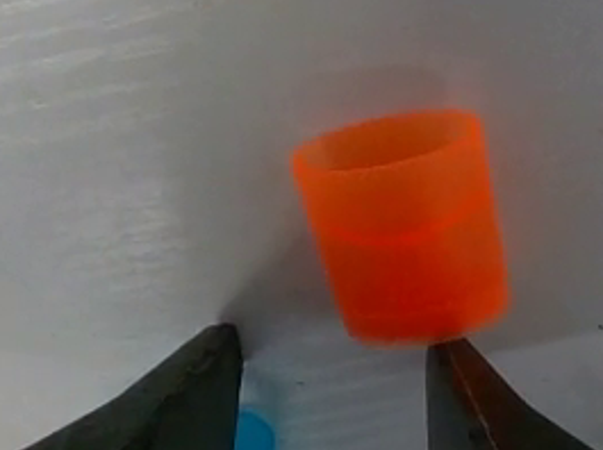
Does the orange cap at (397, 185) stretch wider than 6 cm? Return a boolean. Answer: False
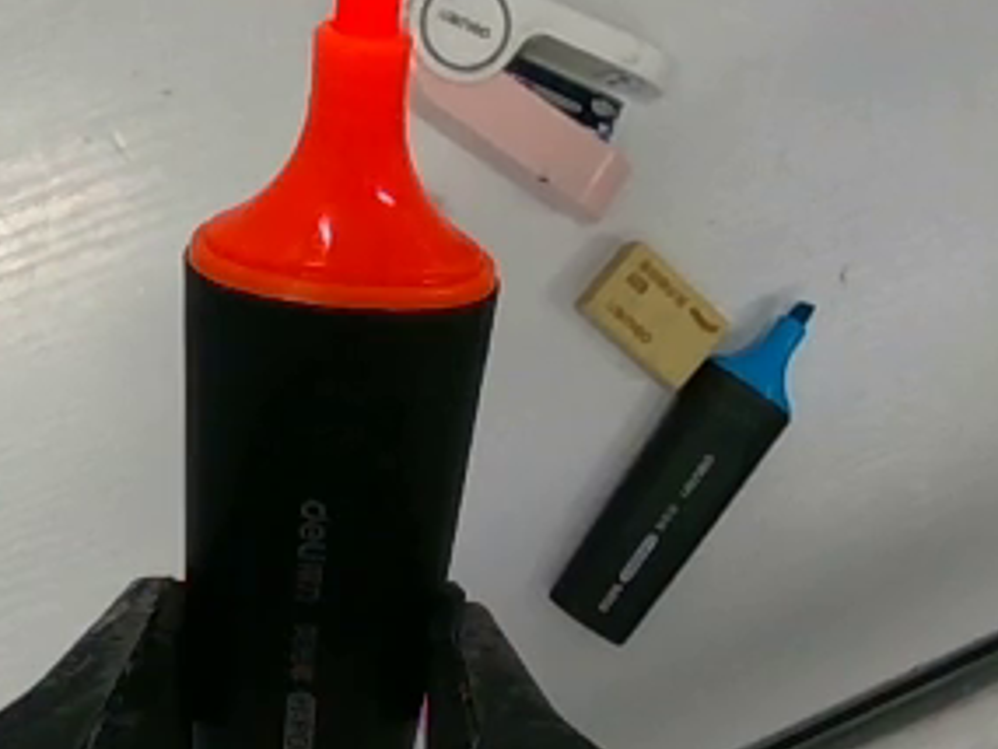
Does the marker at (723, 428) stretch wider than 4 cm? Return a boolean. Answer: False
